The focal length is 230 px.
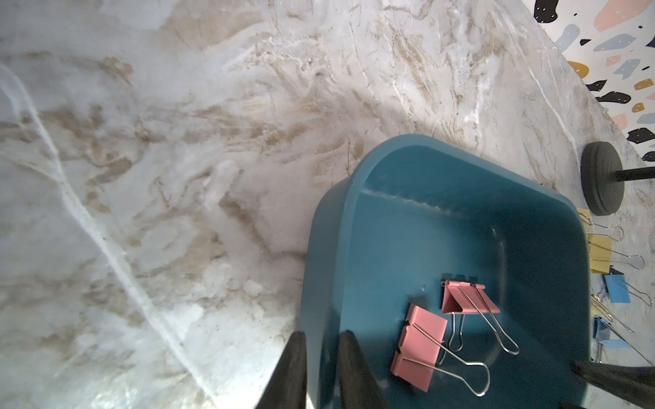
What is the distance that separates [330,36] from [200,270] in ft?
0.59

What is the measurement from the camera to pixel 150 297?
119 millimetres

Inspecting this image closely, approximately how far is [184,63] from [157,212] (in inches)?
3.19

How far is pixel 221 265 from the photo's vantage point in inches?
5.27

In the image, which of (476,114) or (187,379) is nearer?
(187,379)

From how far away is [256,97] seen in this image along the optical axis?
14.8 cm

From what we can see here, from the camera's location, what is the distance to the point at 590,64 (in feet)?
1.29

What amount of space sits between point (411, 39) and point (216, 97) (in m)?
0.19

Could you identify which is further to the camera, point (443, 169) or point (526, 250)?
point (526, 250)

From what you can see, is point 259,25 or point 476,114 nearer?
point 259,25

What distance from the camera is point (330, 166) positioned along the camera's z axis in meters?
0.17

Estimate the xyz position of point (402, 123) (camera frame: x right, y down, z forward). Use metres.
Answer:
(0.069, -0.072, 0.203)

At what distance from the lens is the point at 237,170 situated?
0.14 metres

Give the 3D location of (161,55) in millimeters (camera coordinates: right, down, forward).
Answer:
(-90, -80, 127)

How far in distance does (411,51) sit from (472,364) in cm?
27.5

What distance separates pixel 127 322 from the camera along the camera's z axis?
0.11m

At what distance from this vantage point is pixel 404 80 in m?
0.21

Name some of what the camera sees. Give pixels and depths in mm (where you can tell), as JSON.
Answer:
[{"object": "blue clip", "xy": [616, 294]}, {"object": "yellow clip", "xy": [599, 255]}, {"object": "storage box", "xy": [425, 230], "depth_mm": 200}]
